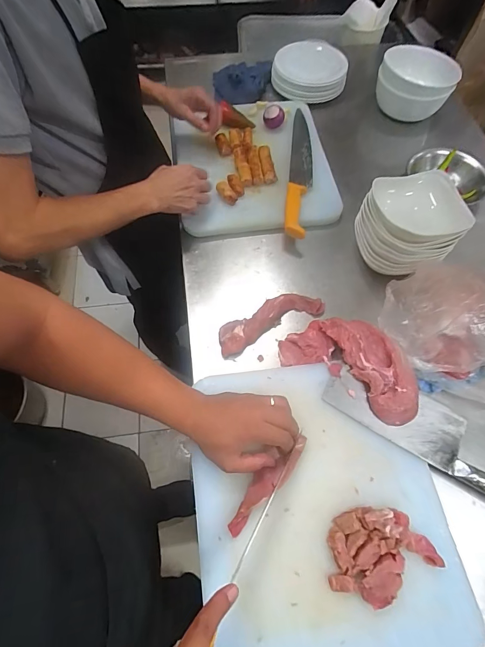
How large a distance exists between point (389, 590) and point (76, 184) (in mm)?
737

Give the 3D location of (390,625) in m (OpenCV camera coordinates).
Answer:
(0.183, 0.373, 0.423)

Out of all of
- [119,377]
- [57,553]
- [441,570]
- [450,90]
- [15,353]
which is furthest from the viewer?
[450,90]

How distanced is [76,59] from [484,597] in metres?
0.90

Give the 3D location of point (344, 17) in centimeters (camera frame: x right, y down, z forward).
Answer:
(31.3, -93.8, 105.0)

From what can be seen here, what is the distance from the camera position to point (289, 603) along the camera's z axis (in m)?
0.43

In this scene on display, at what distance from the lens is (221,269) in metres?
0.69

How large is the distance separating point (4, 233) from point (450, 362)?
0.68m

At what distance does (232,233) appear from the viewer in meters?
0.72

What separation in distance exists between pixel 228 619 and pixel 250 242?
1.988ft

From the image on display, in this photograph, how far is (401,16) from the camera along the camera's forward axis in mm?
1685

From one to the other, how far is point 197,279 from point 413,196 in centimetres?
41.7

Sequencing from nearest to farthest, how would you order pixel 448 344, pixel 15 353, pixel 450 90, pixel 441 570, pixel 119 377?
pixel 15 353
pixel 119 377
pixel 441 570
pixel 448 344
pixel 450 90

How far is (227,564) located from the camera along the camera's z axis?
1.443ft

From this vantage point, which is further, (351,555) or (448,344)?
(448,344)

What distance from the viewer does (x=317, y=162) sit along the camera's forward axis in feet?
2.52

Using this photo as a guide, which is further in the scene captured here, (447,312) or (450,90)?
(450,90)

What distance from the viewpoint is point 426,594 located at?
1.437 ft

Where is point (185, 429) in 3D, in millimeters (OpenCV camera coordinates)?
(-76, 142, 458)

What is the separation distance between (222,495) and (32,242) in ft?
1.44

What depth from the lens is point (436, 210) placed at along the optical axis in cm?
57.6

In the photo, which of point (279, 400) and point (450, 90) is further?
point (450, 90)

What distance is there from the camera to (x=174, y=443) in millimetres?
1351
